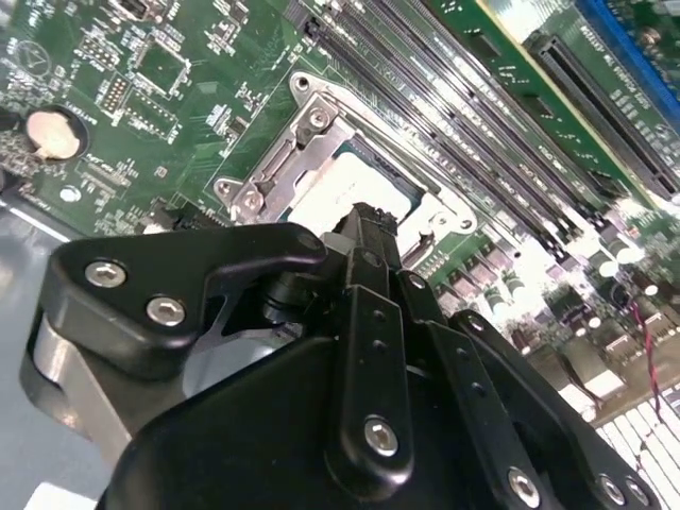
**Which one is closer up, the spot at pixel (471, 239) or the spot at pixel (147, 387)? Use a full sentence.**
Comparing the spot at pixel (471, 239) and the spot at pixel (147, 387), the smaller distance from the camera belongs to the spot at pixel (147, 387).

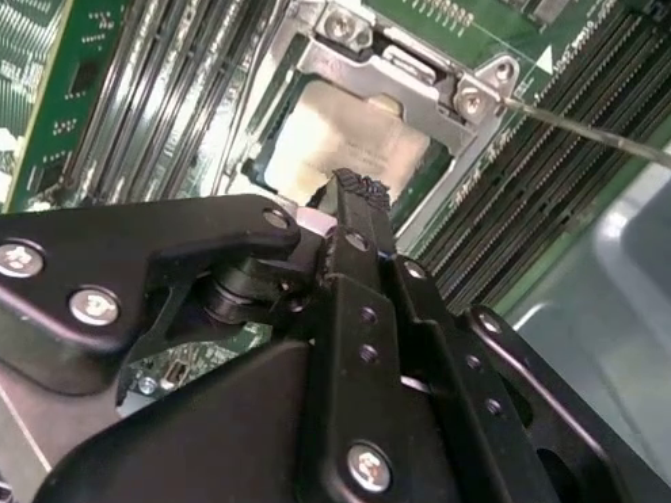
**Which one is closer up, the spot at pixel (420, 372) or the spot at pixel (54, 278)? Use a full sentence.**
Comparing the spot at pixel (420, 372) and the spot at pixel (54, 278), the smaller distance from the camera belongs to the spot at pixel (54, 278).

